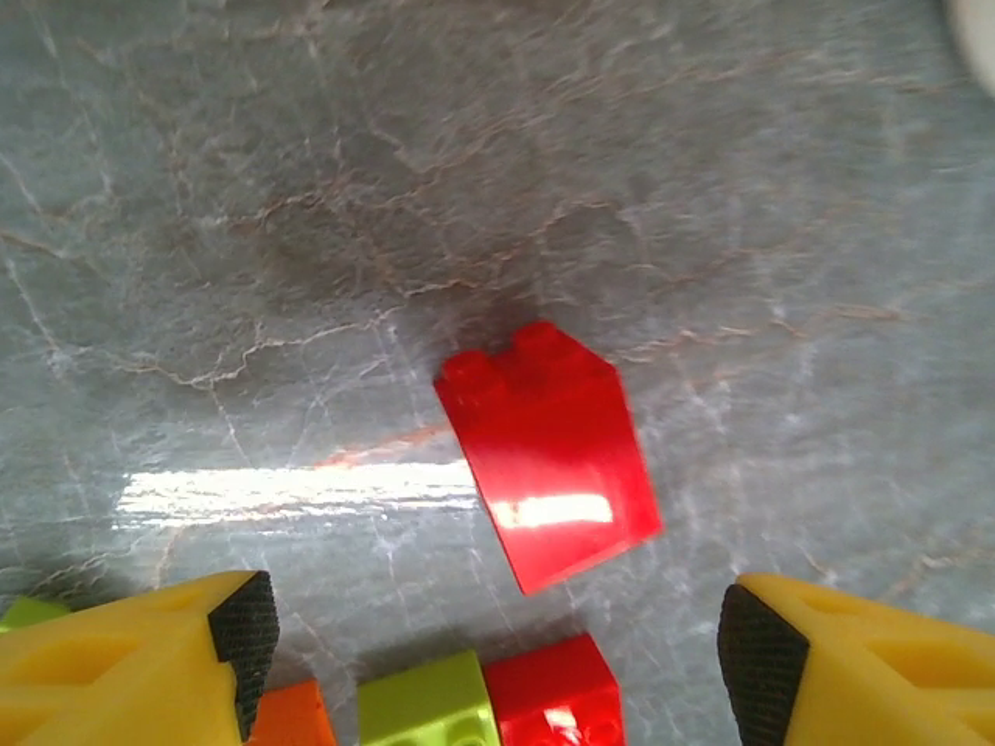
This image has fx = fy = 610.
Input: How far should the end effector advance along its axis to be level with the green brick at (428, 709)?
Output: About 2.7cm.
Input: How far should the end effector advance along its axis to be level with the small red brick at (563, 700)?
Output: About 3.2cm.
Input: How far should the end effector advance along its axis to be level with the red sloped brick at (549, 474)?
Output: About 2.4cm.
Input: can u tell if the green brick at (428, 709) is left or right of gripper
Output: Left!
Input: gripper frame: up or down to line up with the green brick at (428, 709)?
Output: It's down.
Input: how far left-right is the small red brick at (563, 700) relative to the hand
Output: 1.7cm to the right, approximately.
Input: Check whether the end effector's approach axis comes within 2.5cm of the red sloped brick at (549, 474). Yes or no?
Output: Yes.
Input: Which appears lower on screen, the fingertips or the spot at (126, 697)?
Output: In the picture, the spot at (126, 697) appears lower than the fingertips.
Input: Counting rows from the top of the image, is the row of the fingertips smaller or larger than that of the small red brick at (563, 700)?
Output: The row number is smaller for the fingertips.
